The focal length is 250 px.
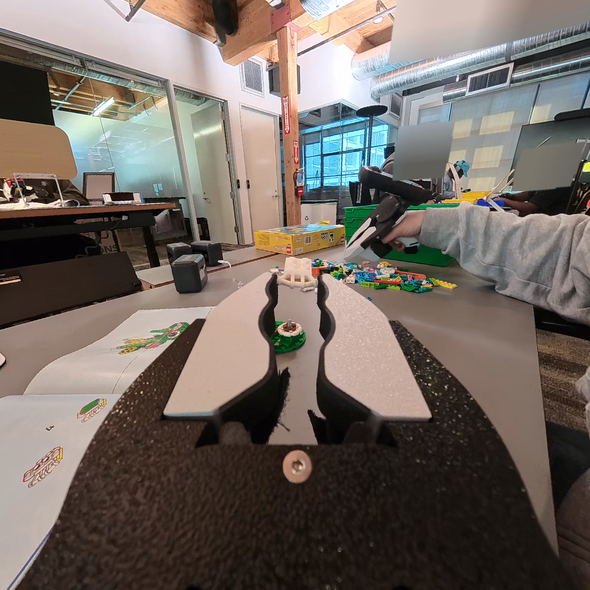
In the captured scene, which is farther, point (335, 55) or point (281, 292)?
point (335, 55)

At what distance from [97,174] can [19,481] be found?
2.880 meters

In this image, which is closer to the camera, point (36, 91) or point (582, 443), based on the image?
point (582, 443)

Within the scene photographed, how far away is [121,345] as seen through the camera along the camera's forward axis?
0.961ft

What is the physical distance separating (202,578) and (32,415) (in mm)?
253

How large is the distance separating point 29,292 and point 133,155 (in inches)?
151.31

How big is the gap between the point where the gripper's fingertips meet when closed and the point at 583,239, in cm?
42.3

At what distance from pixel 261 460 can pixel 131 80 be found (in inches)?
181.71

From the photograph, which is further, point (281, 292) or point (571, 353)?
point (571, 353)

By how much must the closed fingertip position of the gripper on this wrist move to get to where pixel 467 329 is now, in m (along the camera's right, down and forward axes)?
(0.213, 0.053, 0.163)

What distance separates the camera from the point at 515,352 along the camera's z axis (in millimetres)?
262

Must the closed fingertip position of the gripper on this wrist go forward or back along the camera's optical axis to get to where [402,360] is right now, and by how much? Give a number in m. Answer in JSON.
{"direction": "back", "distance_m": 0.066}

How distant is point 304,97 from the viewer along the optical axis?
15.085ft

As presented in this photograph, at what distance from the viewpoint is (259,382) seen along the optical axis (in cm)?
7.0

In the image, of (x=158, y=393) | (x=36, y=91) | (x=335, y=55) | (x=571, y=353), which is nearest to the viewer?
(x=158, y=393)

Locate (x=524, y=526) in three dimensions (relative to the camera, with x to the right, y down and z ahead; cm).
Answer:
(4.2, 4.2, 4.5)

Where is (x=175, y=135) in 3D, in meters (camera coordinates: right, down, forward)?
(-1.747, -2.333, 3.631)

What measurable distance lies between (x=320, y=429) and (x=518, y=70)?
23.141 ft

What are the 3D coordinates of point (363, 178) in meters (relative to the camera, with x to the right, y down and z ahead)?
(0.116, -0.196, 0.416)

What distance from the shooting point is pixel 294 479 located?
0.171 ft

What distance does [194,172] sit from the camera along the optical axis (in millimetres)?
4217

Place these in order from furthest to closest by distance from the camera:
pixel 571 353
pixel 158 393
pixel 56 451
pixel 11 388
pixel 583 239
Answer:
pixel 571 353
pixel 583 239
pixel 11 388
pixel 56 451
pixel 158 393

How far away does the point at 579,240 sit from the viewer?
331 millimetres

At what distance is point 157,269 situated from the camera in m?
0.638

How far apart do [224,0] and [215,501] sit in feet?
16.567

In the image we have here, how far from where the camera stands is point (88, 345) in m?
0.306

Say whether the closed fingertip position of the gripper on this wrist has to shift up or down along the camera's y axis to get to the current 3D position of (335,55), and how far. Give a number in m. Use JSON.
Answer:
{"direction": "up", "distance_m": 3.946}
